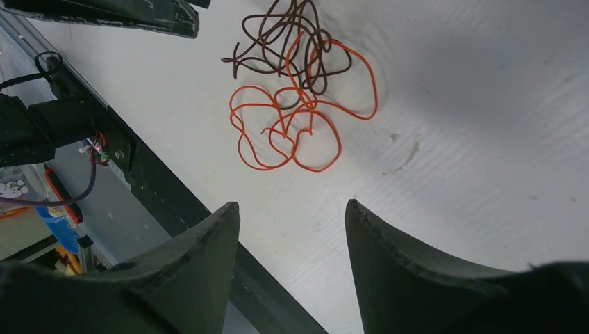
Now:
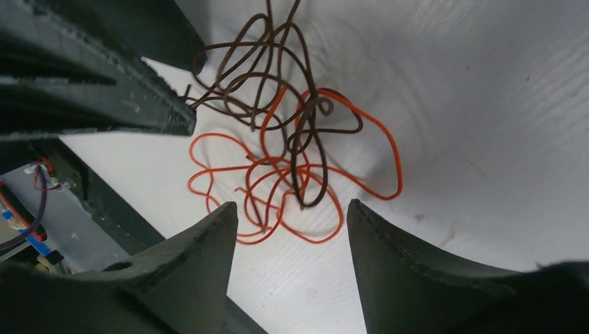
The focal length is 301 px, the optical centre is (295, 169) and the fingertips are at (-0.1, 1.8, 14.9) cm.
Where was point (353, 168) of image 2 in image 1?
[345, 101]
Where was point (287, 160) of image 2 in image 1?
[301, 102]
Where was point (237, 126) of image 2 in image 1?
[266, 81]
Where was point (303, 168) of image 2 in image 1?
[311, 104]
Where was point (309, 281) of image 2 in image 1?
[314, 214]
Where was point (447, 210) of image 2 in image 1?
[412, 128]
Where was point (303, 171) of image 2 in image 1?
[311, 108]
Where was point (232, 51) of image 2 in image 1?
[265, 20]
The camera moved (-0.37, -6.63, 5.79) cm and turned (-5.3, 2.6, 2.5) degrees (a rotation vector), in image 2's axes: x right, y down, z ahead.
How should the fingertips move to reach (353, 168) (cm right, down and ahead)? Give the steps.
Match in image 1: (345, 101)
Lens distortion: small
Corrected for the turn = (345, 101) rotated by (5.3, -2.6, -2.5) degrees = (328, 70)
Shift in y = 70 - 168 = -98 px
Pixels from centre = 70 - 169 = -99 px
Depth = (focal length * move down - pixels from centre * move ahead) / shift = (301 * (-6.63) - (-99) * 5.79) / (-98) = (-1995.63 - (-573.21)) / (-98) = -1422.42 / (-98) = 14.5 cm
Right of the camera = (x - centre x) * depth / focal length = (353 - 295) * 14.5 / 301 = 2.8 cm
Down from the camera = (y - centre y) * depth / focal length = (168 - 169) * 14.5 / 301 = 0.0 cm
Offset = (right, down, depth) - fingertips = (2.8, 0.0, 14.5) - (-0.1, 1.8, 14.9) = (2.9, -1.8, -0.4) cm
If I closed now, would that point be between the fingertips? maybe
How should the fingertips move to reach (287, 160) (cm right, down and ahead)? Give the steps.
Match in image 1: (301, 102)
Lens distortion: small
Corrected for the turn = (301, 102) rotated by (5.3, -2.6, -2.5) degrees = (284, 72)
Shift in y = 72 - 160 = -88 px
Pixels from centre = 72 - 169 = -97 px
Depth = (focal length * move down - pixels from centre * move ahead) / shift = (301 * (-6.63) - (-97) * 5.79) / (-88) = (-1995.63 - (-561.63)) / (-88) = -1434 / (-88) = 16.3 cm
Right of the camera = (x - centre x) * depth / focal length = (287 - 295) * 16.3 / 301 = -0.4 cm
Down from the camera = (y - centre y) * depth / focal length = (160 - 169) * 16.3 / 301 = -0.5 cm
Offset = (right, down, depth) - fingertips = (-0.4, -0.5, 16.3) - (-0.1, 1.8, 14.9) = (-0.3, -2.3, 1.4) cm
If I closed now, would that point be between the fingertips? no
